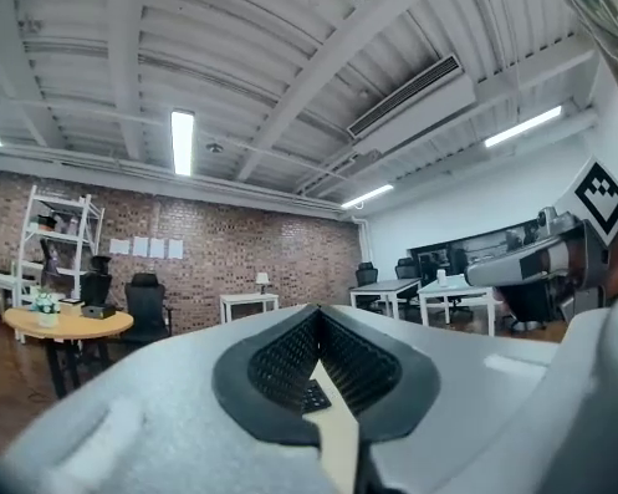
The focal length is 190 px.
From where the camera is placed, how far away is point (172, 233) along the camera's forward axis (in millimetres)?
2646

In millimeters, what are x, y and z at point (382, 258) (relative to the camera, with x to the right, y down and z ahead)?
(1892, 326, 4682)

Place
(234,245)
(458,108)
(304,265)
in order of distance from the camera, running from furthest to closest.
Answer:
(304,265) > (234,245) > (458,108)

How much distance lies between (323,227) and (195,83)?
3.766 metres

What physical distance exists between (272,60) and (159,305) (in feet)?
9.938

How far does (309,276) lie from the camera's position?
4076mm

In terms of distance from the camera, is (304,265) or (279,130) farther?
(304,265)

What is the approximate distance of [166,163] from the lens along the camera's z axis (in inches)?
102.14

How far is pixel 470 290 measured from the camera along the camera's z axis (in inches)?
58.47

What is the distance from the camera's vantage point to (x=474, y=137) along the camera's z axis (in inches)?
87.44

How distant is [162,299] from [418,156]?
4685 millimetres

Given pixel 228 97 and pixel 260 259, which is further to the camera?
pixel 260 259

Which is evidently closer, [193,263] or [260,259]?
[193,263]

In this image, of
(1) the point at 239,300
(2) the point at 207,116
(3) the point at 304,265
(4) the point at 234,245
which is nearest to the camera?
(2) the point at 207,116

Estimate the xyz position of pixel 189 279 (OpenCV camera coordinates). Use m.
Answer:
(-1.894, 0.570, 2.745)

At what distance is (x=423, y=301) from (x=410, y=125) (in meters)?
2.051

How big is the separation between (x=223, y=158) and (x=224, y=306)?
8.119 ft

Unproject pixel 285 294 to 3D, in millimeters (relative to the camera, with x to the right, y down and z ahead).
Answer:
(-463, 938, 3696)

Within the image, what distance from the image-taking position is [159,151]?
2251 mm

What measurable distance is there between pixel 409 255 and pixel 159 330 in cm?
474.2

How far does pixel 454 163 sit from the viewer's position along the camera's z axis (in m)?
2.639

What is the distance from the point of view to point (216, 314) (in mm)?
2926

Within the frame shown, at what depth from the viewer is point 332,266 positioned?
4501mm
